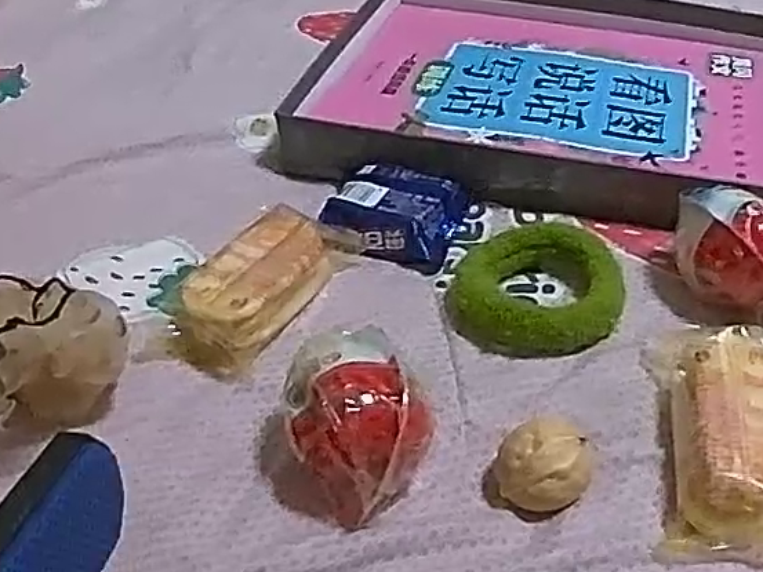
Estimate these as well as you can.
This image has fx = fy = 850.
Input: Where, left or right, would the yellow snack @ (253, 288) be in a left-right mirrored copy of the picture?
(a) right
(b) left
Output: a
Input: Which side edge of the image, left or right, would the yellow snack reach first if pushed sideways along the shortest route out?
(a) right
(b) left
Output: b
